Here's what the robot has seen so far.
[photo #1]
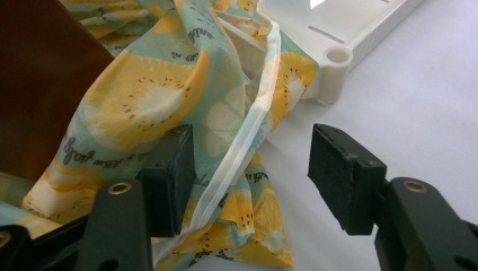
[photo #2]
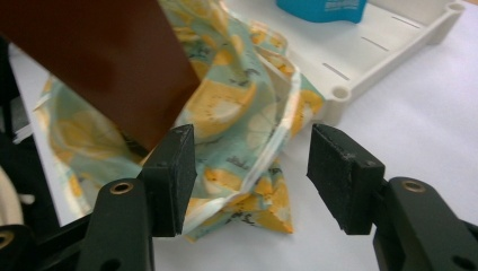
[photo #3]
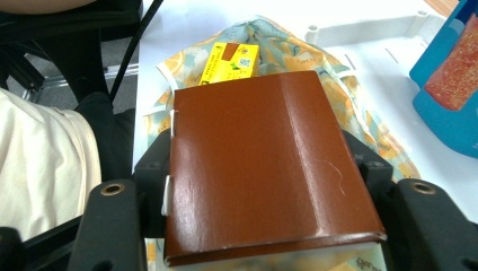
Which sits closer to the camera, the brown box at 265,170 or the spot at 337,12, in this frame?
the brown box at 265,170
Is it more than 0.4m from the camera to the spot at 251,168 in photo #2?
no
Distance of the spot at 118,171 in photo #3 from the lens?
~0.304m
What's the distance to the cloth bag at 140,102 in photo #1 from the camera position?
~0.080m
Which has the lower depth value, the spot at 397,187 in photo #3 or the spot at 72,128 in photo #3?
the spot at 397,187 in photo #3
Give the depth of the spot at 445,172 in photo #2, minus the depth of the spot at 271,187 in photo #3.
0.119m
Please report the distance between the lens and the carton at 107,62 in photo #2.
~0.104m
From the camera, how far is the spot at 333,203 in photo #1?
~0.088m
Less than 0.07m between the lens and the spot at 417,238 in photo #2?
yes
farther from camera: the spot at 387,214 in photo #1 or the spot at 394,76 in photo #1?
the spot at 394,76 in photo #1
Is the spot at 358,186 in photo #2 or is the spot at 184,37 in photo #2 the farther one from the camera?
the spot at 184,37 in photo #2
